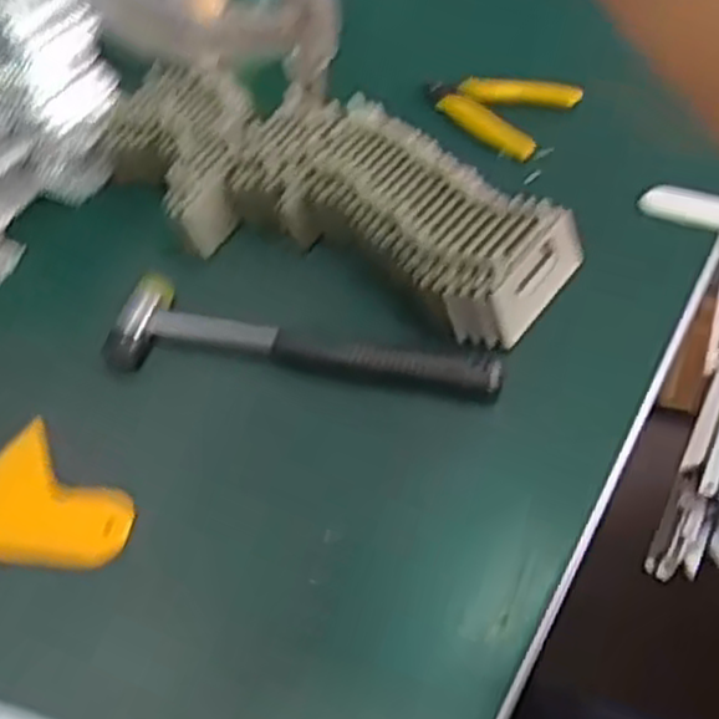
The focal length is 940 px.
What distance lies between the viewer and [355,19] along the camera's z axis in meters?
0.979

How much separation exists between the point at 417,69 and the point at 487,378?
0.582 m

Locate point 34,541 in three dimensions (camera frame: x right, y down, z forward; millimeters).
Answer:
(-169, 94, 497)

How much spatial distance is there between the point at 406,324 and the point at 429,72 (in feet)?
1.670

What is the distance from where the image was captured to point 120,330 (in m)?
0.564

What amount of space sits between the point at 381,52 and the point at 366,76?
39 mm

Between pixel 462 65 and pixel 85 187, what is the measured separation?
46.3cm

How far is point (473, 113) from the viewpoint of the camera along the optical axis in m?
0.692

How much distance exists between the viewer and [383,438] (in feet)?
2.496

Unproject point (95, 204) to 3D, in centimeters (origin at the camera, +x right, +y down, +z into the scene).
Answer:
(-19.3, -11.3, 68.1)

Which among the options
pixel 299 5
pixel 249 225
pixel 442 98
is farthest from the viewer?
pixel 442 98

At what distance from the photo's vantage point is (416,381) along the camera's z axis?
541 millimetres

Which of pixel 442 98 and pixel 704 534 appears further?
pixel 442 98

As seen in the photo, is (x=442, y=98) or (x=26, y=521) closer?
(x=26, y=521)

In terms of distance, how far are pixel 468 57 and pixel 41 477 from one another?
2.145 ft

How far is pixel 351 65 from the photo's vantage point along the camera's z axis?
1027mm

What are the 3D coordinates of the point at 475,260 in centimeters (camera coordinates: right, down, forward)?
(6.6, -5.7, 53.5)

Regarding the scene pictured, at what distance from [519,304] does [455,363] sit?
5.6 cm

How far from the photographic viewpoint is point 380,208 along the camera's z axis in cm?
57.1

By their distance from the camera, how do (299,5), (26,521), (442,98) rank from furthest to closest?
(442,98) > (26,521) > (299,5)

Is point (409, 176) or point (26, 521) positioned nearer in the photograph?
point (26, 521)

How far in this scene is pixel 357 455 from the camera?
76.1cm

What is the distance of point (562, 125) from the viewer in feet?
2.236
